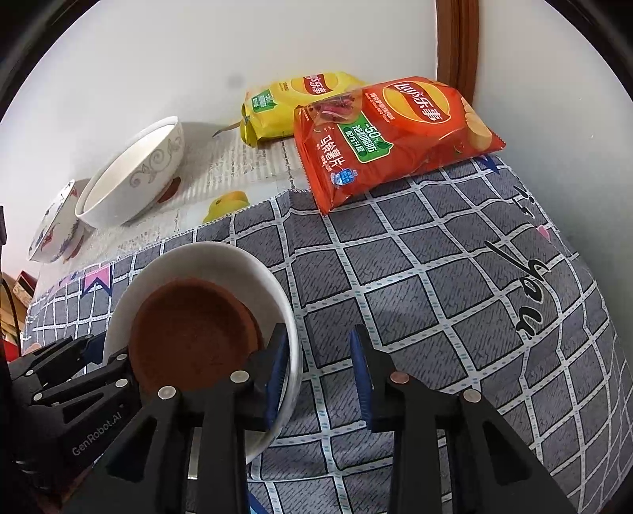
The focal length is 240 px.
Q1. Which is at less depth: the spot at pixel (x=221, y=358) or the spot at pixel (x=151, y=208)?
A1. The spot at pixel (x=221, y=358)

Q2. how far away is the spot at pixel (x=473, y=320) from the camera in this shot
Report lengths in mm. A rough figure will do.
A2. Around 122 millimeters

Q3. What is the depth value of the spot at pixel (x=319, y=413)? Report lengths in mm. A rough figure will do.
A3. Around 121 millimeters

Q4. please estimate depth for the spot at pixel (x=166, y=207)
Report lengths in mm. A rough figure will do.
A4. Around 243 millimeters

